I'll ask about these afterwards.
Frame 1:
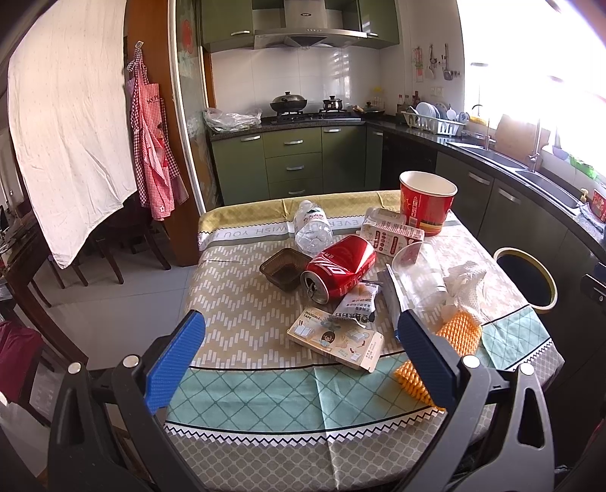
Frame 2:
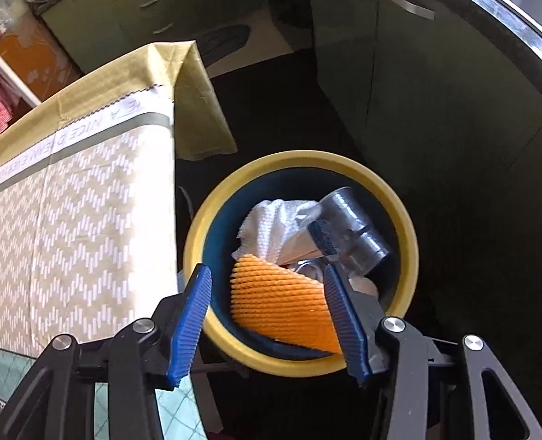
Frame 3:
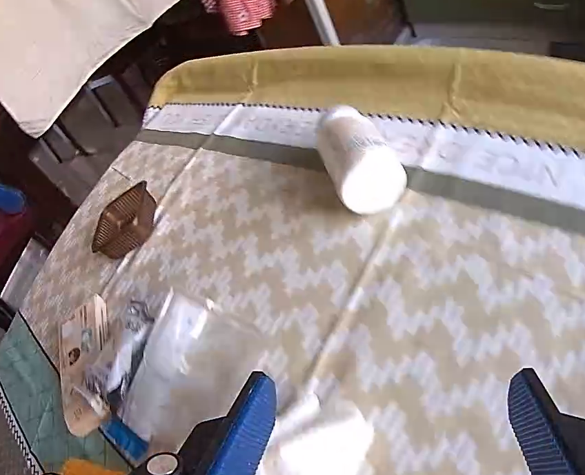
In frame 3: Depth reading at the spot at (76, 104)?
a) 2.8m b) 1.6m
a
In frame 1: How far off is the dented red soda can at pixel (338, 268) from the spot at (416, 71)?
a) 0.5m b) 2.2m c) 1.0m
b
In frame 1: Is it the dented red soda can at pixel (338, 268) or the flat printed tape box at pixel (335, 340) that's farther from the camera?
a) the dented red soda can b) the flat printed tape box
a
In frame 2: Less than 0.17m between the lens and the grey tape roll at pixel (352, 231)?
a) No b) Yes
a
